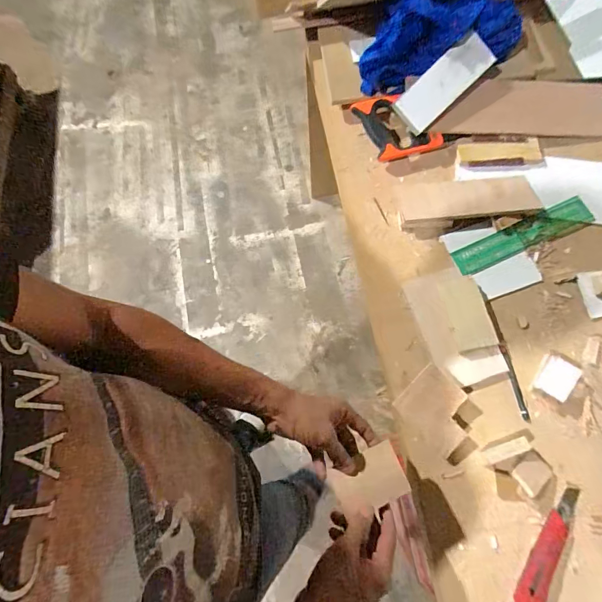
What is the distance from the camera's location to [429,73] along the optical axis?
576 millimetres

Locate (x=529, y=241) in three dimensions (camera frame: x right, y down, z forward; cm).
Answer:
(38.2, -10.3, 62.0)

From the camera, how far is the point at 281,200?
4.896 feet

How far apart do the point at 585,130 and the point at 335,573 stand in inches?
31.15

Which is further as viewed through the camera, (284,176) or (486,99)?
(284,176)

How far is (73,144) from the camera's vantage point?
1.730 m

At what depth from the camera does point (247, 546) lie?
401mm

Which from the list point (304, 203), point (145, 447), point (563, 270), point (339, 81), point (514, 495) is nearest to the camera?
point (145, 447)

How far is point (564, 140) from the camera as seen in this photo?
652 mm

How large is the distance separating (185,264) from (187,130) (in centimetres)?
61.4

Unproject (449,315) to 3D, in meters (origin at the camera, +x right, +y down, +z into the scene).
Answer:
(0.237, 0.019, 0.601)

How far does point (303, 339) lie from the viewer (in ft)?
4.637

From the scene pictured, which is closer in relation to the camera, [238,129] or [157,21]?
[238,129]

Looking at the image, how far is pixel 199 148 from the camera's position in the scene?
5.224 feet

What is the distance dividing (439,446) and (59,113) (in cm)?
208.8

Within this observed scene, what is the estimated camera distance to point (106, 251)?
1.598 metres

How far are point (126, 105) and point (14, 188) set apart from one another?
67.7cm

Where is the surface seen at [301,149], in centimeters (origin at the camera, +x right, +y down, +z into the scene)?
(0.3, -70.3, 165.8)

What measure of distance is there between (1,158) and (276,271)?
1.483 metres

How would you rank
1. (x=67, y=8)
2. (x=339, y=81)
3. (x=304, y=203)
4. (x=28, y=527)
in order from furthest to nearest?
1. (x=67, y=8)
2. (x=304, y=203)
3. (x=339, y=81)
4. (x=28, y=527)

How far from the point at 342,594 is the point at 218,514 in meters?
0.162

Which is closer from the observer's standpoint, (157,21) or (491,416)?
(491,416)

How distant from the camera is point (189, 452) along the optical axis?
352 millimetres
